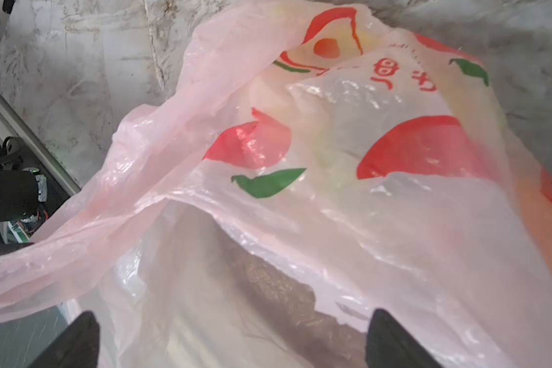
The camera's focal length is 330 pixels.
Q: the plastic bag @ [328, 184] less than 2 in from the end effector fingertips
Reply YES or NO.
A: NO.
